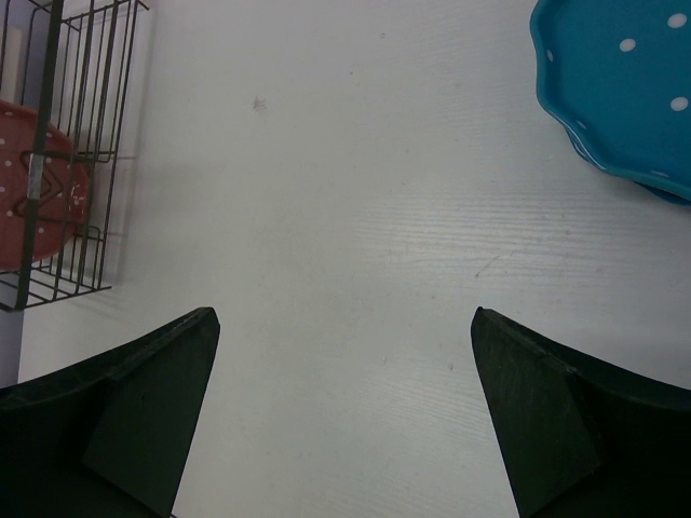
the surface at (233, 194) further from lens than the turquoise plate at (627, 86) Yes
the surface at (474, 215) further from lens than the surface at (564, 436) Yes
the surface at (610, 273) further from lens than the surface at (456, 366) No
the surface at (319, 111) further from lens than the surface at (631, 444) Yes
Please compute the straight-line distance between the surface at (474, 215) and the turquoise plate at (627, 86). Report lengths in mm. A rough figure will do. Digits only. 114
